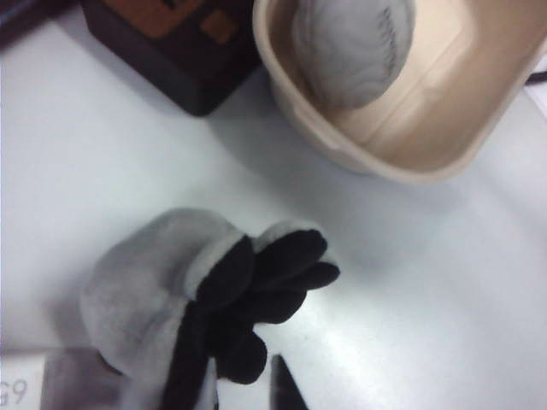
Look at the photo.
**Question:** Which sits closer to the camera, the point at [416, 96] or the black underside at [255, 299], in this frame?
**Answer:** black underside at [255, 299]

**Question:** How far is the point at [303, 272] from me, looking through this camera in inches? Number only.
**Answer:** 5.3

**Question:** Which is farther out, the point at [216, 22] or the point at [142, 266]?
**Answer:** point at [216, 22]

